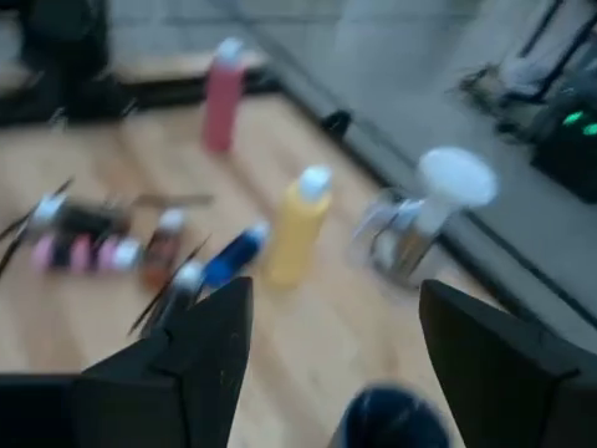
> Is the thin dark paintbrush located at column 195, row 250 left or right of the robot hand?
left
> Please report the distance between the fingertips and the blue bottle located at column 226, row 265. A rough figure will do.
around 37 centimetres
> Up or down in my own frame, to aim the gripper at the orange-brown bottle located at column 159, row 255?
down
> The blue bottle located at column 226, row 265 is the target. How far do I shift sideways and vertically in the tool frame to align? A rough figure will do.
left: 10 centimetres; down: 15 centimetres
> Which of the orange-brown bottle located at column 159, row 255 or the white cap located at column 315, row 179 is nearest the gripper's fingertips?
the white cap
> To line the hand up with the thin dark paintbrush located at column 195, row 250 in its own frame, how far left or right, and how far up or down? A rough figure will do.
left: 14 centimetres; down: 15 centimetres
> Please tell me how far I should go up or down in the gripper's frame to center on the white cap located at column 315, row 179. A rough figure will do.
down: 4 centimetres
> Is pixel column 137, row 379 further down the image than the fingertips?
yes
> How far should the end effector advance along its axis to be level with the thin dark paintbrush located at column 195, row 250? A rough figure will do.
around 37 centimetres
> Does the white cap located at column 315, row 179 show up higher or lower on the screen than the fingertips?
higher
